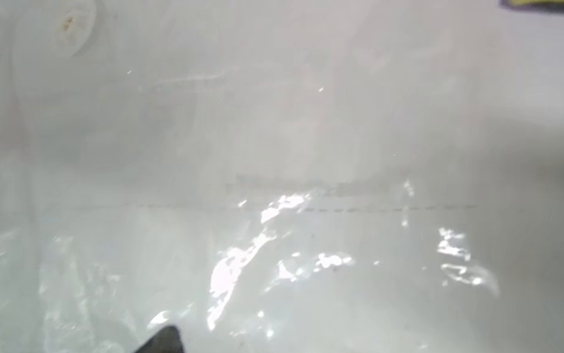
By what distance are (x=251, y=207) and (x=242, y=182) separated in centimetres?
1.6

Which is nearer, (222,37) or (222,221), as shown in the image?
(222,221)

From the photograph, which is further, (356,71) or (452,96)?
(356,71)

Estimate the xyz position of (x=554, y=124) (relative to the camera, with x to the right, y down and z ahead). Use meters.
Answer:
(0.117, -0.020, 0.155)

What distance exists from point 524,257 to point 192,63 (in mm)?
236

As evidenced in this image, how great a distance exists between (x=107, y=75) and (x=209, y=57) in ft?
0.344

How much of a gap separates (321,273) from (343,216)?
28 millimetres

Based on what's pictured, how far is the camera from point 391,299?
188mm

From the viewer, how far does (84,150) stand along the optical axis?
1.132ft

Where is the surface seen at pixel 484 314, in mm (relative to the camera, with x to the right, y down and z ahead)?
(84, 54, 163)

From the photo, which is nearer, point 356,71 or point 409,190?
point 409,190

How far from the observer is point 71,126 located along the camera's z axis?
14.27 inches

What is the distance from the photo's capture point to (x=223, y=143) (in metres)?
0.265

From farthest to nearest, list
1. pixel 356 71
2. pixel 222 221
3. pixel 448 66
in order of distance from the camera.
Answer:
pixel 222 221, pixel 356 71, pixel 448 66

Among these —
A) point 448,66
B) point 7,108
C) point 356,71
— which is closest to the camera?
point 448,66

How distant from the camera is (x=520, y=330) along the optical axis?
155mm

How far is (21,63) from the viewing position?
433mm

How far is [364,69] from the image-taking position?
0.706 ft

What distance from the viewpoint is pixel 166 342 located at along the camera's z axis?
0.106 meters

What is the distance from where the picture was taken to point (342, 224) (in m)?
0.208

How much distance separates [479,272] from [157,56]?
26.1 cm

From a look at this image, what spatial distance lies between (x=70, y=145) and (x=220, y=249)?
174mm

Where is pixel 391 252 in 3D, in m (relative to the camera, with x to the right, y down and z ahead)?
(0.052, 0.033, 0.191)
